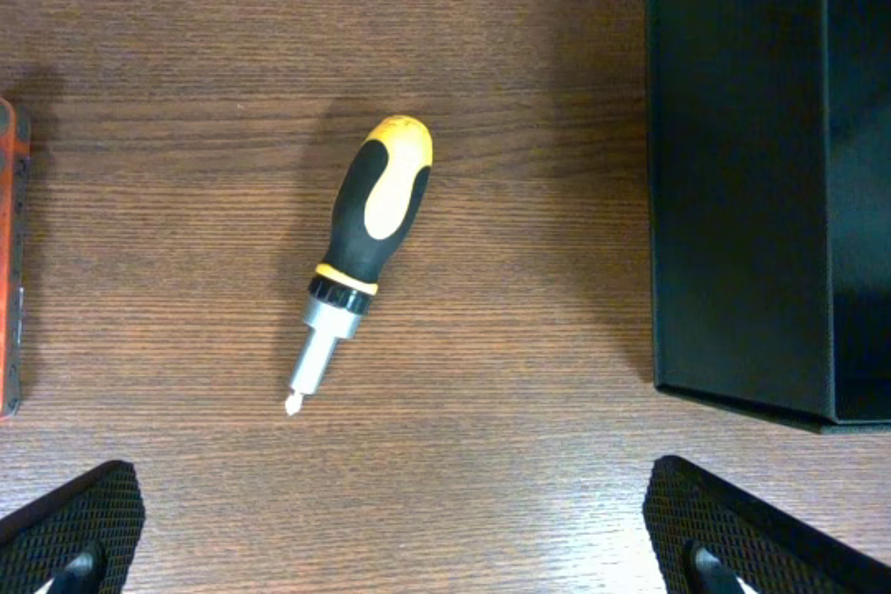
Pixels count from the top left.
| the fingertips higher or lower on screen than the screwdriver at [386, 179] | Lower. |
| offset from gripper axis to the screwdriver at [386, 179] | Left 0.3 cm / up 2.6 cm. |
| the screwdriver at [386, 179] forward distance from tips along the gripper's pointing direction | 11.9 cm. |
